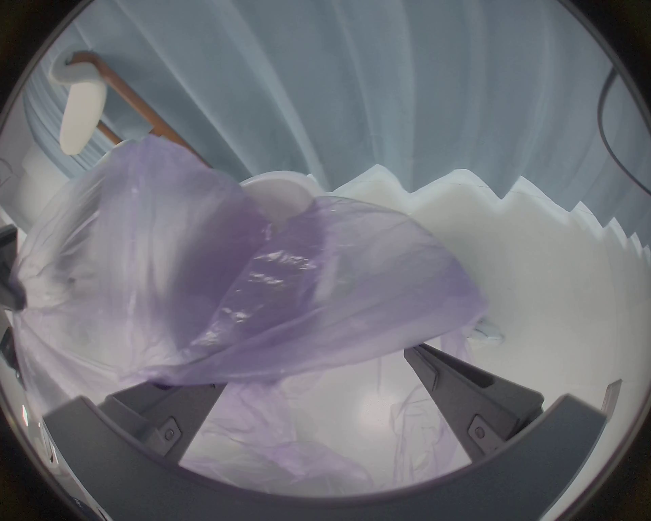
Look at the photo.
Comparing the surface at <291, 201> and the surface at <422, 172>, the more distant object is the surface at <422, 172>.
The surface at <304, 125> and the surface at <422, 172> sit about 25.2 cm from each other.
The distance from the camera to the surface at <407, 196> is 37.9 cm.
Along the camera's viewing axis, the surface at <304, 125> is 26.9 cm out.
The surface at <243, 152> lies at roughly 35.2 cm from the camera.
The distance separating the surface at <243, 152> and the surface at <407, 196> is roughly 40.2 cm.
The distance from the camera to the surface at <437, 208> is 33.5 cm.
